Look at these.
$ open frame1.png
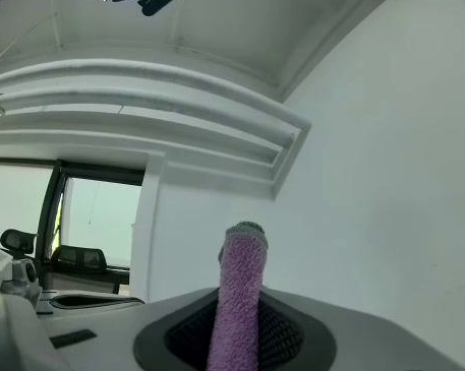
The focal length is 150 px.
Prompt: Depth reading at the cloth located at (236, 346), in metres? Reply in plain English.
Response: That's 0.055 m.

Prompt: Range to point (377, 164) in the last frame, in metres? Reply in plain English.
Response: It's roughly 0.561 m from the lens.

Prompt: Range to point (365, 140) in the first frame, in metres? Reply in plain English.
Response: The depth is 0.629 m.

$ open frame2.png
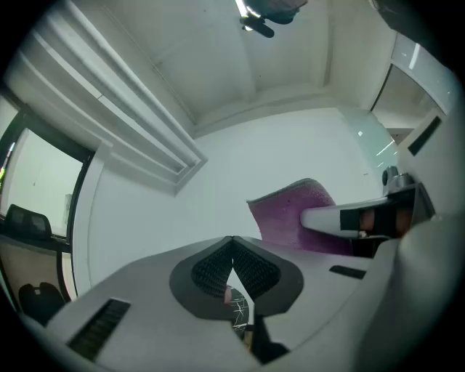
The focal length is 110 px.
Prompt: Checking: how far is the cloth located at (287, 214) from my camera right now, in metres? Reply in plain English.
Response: 0.148 m or so.

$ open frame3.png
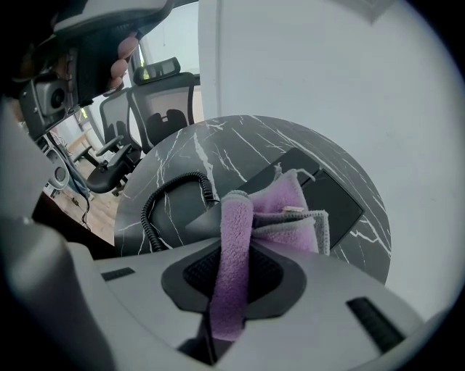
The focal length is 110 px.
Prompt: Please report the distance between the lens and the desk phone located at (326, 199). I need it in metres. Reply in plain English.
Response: It's roughly 0.100 m from the lens.

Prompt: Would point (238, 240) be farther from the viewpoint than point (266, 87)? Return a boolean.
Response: False

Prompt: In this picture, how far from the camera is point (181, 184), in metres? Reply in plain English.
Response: It's about 0.222 m away.

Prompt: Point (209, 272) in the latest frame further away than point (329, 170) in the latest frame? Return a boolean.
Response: False

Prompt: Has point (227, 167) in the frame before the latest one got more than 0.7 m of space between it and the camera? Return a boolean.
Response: True

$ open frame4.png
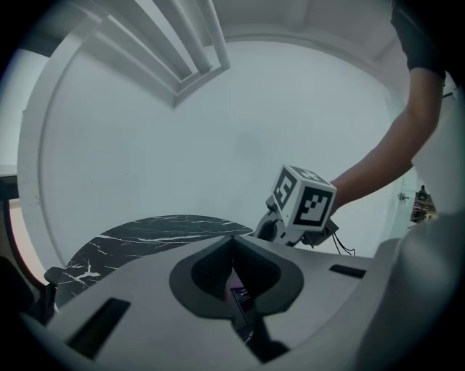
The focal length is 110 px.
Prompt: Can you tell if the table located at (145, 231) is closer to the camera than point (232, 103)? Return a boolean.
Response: True

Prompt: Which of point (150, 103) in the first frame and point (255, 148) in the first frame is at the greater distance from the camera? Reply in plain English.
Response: Looks like point (255, 148) in the first frame.

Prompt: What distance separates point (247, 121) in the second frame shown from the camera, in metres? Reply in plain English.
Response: The depth is 1.454 m.

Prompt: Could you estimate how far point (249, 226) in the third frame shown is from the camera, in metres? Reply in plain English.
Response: I'd say 0.091 m.

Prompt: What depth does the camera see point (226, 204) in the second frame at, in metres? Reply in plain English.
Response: That's 1.146 m.

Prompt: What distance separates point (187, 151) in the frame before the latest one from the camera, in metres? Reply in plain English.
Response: 0.297 m or so.

